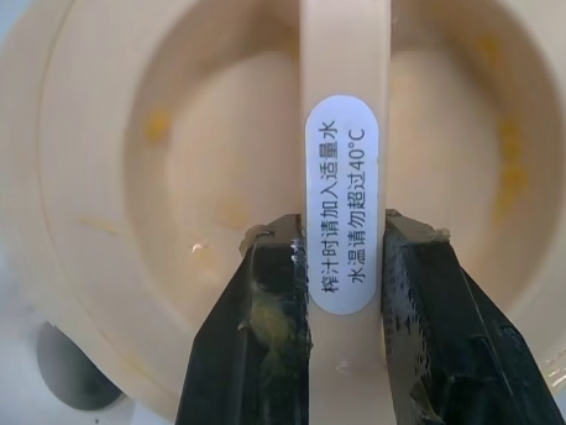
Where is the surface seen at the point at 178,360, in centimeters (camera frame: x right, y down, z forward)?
(-2.2, 3.1, 10.6)

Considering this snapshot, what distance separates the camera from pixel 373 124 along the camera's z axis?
3.29 inches

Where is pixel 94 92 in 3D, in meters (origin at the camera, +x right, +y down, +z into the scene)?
(-0.037, -0.024, 0.095)

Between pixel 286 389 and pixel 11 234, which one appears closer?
pixel 286 389

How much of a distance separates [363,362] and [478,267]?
37mm

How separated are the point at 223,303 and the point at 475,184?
0.224 ft

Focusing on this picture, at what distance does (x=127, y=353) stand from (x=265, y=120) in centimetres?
5.9

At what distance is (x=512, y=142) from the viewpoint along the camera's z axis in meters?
0.105

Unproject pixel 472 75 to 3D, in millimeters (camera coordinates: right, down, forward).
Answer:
(42, -30, 105)

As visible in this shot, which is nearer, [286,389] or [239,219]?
[286,389]

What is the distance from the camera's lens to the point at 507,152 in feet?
0.350

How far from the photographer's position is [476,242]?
0.111 m

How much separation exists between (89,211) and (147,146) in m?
0.018

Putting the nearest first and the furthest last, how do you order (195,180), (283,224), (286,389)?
1. (286,389)
2. (283,224)
3. (195,180)

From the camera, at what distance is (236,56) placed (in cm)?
10.7

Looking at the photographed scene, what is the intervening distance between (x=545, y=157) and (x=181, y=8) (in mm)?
79

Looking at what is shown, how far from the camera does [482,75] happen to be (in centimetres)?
10.4

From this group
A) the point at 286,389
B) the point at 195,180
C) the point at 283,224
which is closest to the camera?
the point at 286,389

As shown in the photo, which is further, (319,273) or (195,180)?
(195,180)

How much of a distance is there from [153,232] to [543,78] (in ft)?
0.281

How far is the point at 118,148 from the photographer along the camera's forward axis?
0.098m

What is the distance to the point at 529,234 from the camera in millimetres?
103

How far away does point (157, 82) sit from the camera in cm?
9.9
